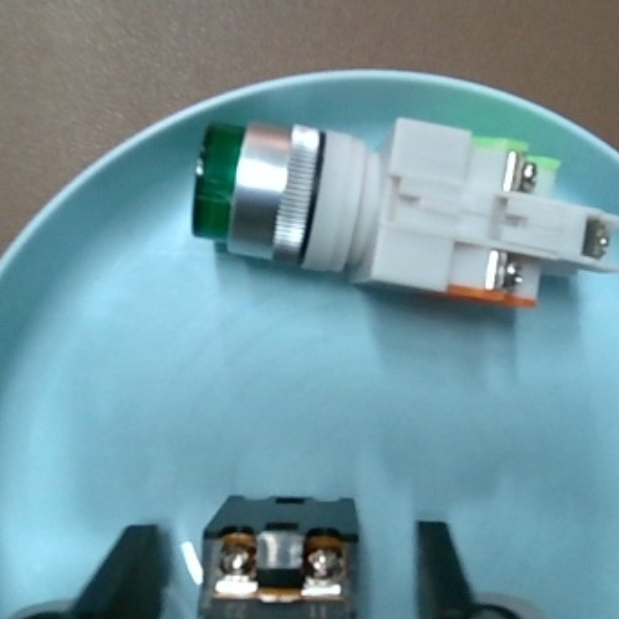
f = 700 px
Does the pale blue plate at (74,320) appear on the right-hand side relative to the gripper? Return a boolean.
false

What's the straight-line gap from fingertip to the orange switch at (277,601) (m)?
Around 0.037 metres to the orange switch at (277,601).

